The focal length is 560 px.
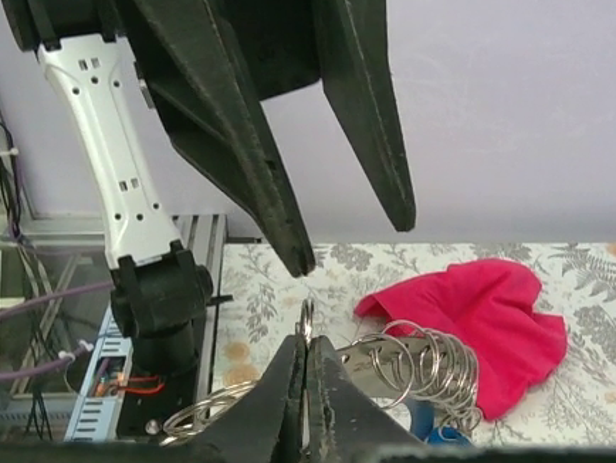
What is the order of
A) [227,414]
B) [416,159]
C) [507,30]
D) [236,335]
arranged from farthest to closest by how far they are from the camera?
[416,159] > [507,30] > [236,335] > [227,414]

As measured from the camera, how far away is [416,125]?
2.578ft

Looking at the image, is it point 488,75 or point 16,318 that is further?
point 488,75

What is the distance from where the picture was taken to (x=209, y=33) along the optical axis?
141 millimetres

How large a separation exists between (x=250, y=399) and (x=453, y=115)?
0.741m

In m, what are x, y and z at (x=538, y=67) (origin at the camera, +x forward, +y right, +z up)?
(0.750, 0.306, 0.217)

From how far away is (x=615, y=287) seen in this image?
735 mm

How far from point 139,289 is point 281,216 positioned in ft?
1.211

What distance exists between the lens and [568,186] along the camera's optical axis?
851 millimetres

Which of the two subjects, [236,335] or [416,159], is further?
[416,159]

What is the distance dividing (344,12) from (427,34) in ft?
2.033

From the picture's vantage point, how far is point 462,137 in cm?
79.9

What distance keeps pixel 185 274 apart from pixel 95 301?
9.90 inches

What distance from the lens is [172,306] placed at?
50.0 centimetres

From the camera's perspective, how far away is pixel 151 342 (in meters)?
0.536

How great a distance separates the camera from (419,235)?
0.885m

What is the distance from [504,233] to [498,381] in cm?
38.2

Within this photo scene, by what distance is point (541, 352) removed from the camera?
59.1 centimetres

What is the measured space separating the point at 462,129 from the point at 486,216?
0.157 meters

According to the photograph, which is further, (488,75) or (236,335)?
(488,75)

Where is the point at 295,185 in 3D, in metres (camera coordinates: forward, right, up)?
(0.825, -0.017, 0.066)

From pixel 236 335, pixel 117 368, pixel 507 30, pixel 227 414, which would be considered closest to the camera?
pixel 227 414

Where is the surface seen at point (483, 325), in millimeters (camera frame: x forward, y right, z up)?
(605, 193, -104)
